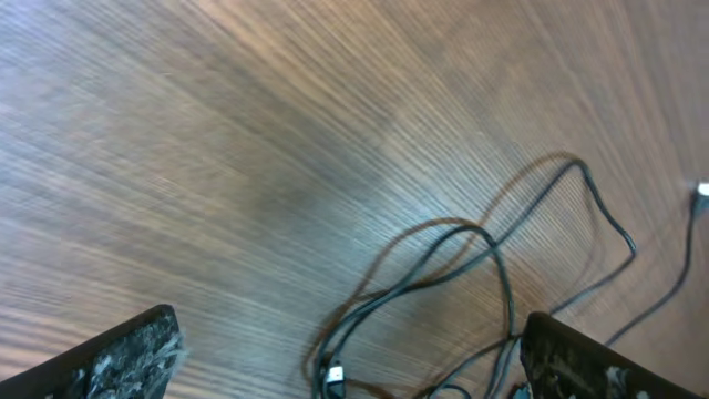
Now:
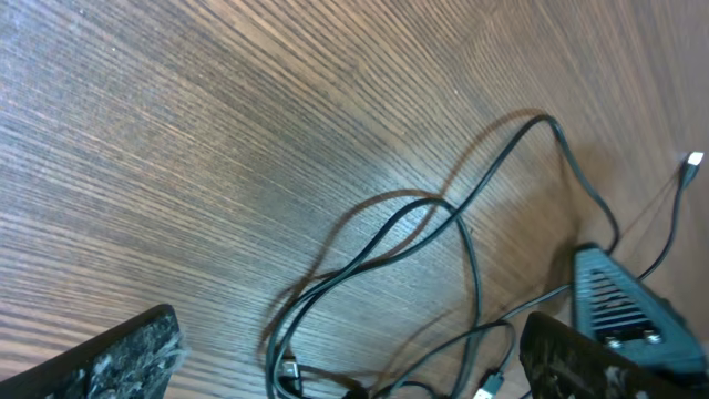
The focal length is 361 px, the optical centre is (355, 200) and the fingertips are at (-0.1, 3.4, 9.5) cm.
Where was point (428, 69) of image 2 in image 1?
[456, 113]
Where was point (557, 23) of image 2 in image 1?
[574, 72]
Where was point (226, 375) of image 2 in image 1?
[262, 393]
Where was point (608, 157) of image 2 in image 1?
[619, 187]
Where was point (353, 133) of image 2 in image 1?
[389, 173]
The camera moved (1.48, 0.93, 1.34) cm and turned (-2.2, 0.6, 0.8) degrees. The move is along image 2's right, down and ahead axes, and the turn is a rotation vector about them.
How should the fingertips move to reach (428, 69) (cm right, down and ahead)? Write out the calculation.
Match in image 1: (456, 113)
Lens distortion: small
Corrected for the turn = (456, 113) rotated by (2.2, -0.6, -0.8) degrees = (452, 97)
Disparity in y = 97 - 69 = 28 px
Pixels from centre = 97 - 200 = -103 px
Depth = (focal length * move down - pixels from centre * move ahead) / disparity = (361 * 0.93 - (-103) * 1.34) / 28 = (335.73 - (-138.02)) / 28 = 473.75 / 28 = 16.9 cm
Right of the camera = (x - centre x) * depth / focal length = (428 - 355) * 16.9 / 361 = 3.4 cm
Down from the camera = (y - centre y) * depth / focal length = (69 - 200) * 16.9 / 361 = -6.1 cm
Offset = (right, down, depth) - fingertips = (3.4, -6.1, 16.9) - (-0.1, 3.4, 9.5) = (3.5, -9.5, 7.4) cm
Between the fingers? no
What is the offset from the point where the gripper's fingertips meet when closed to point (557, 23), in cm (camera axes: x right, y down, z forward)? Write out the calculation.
Match in image 1: (574, 72)
Lens distortion: small
Corrected for the turn = (574, 72) rotated by (2.2, -0.6, -0.8) degrees = (570, 54)
Disparity in y = 54 - 23 = 31 px
Pixels from centre = 54 - 200 = -146 px
Depth = (focal length * move down - pixels from centre * move ahead) / disparity = (361 * 0.93 - (-146) * 1.34) / 31 = (335.73 - (-195.64)) / 31 = 531.37 / 31 = 17.1 cm
Right of the camera: about 9.7 cm
Down from the camera: about -8.6 cm
Offset = (right, down, depth) - fingertips = (9.7, -8.6, 17.1) - (-0.1, 3.4, 9.5) = (9.8, -12.0, 7.6) cm
Between the fingers? no
